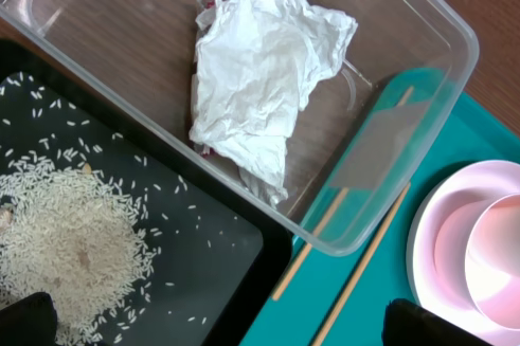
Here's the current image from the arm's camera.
**Is the teal tray at (476,139) leftward or rightward of the gripper?**
right

**how far do the fingers have to go forward to get to the teal tray at (476,139)**
~26.5cm

